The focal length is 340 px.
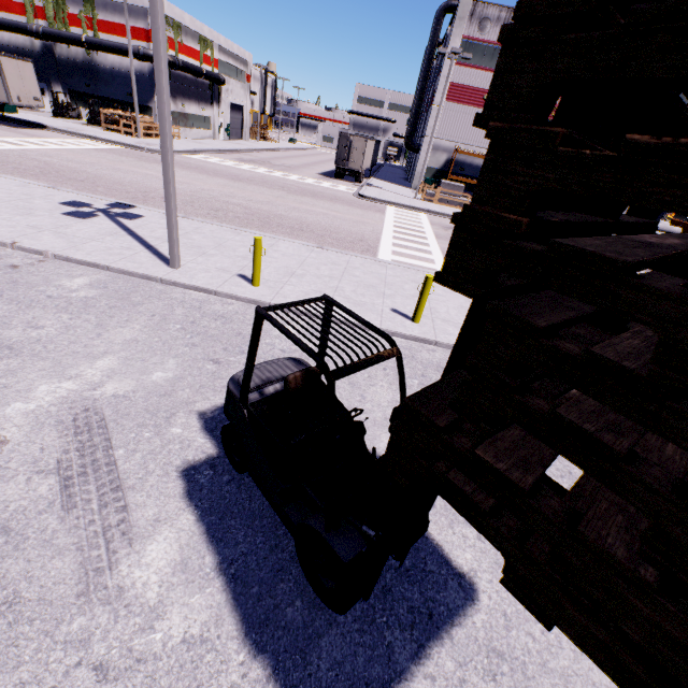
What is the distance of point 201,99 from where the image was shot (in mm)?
40812

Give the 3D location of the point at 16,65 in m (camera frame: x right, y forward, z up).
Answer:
(-21.90, 23.02, 18.66)

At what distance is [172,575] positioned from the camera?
316 centimetres

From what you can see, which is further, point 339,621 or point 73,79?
point 73,79

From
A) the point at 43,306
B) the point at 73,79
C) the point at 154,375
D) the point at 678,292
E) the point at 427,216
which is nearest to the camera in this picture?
the point at 678,292

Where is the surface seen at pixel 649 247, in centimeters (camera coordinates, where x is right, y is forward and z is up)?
(93, 104, 29)

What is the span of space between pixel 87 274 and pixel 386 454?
8.87 metres

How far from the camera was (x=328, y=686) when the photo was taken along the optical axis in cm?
272

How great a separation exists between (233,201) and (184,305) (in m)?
11.9

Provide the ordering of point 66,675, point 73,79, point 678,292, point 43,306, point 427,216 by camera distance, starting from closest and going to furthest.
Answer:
point 678,292
point 66,675
point 43,306
point 427,216
point 73,79

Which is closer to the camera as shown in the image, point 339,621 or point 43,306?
point 339,621

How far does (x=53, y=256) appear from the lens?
808 centimetres

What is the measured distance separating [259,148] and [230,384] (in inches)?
1953

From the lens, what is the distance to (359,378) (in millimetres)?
6277

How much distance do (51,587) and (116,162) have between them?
24.1 meters

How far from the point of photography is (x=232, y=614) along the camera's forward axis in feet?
9.85

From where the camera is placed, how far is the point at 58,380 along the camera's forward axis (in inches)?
194

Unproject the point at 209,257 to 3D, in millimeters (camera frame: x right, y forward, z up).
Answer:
(-3750, 9562, 2406)

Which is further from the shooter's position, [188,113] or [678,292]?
[188,113]

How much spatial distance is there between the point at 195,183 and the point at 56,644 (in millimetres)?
21109

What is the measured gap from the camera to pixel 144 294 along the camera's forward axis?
748cm

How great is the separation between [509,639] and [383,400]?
332 centimetres

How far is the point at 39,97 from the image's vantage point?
24.8 m
